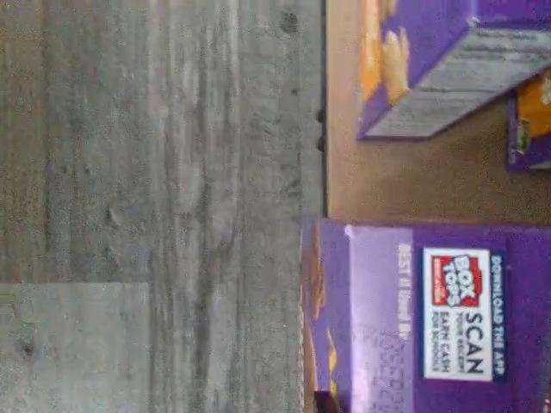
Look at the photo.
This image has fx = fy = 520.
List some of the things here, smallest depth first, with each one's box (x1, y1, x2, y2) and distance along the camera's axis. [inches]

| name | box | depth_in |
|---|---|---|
| purple snack box | [358, 0, 551, 140] | 7.9 |
| purple snack box | [507, 70, 551, 172] | 12.8 |
| brown cardboard box | [327, 0, 551, 225] | 14.1 |

